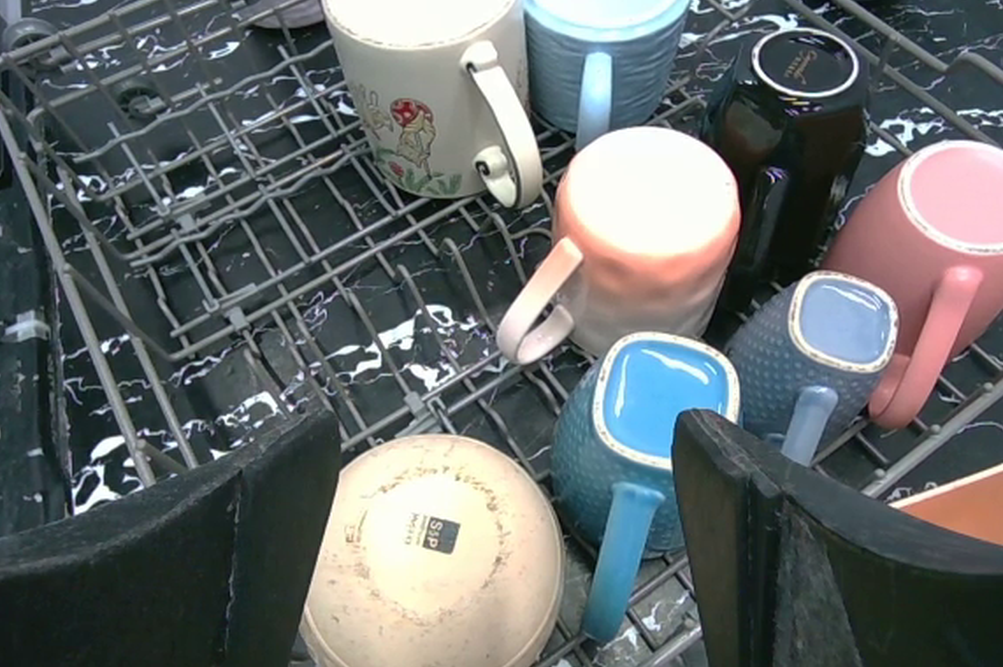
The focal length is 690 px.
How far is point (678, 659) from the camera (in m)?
0.301
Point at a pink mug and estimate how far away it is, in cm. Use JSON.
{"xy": [947, 232], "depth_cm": 27.2}
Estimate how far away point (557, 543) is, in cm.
25.3
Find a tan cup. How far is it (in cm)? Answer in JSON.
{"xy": [431, 608], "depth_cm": 21.8}
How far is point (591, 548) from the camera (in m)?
0.317
